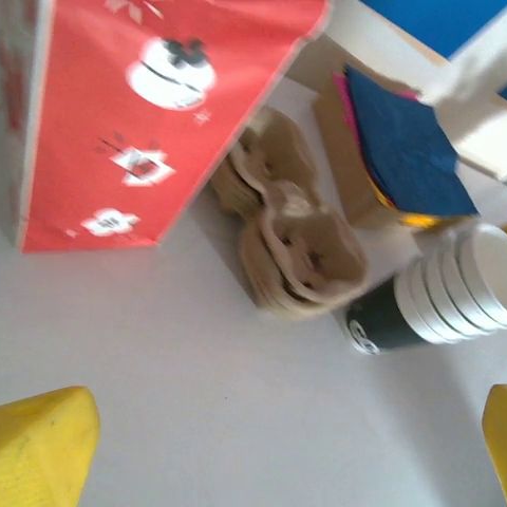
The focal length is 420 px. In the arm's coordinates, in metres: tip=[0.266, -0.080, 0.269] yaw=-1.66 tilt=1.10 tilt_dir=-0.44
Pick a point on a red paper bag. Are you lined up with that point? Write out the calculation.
Red paper bag: at (130, 94)
Going straight down, the gripper lands at: (78, 469)
Error right in the image ≈ -0.044 m, after correcting for the viewing angle (in raw pixels, the point is right of the landing spot)
Error up in the image ≈ 0.149 m
Image right, in the arm's axes = (cos(yaw), sin(yaw)) = (cos(-1.66), sin(-1.66)) = (-0.089, -0.996)
Image up, in the arm's axes = (-sin(yaw), cos(yaw)) = (0.996, -0.089)
Move = error right × image right + error up × image up = -0.044 × (-0.089, -0.996) + 0.149 × (0.996, -0.089) = (0.152, 0.031) m
Goal = tip + move = (0.266, -0.080) + (0.152, 0.031) = (0.418, -0.049) m
Distance to move = √(0.152² + 0.031²) = 0.155 m
Lined up (within 0.02 m)? 0.155 ≥ 0.02, so no
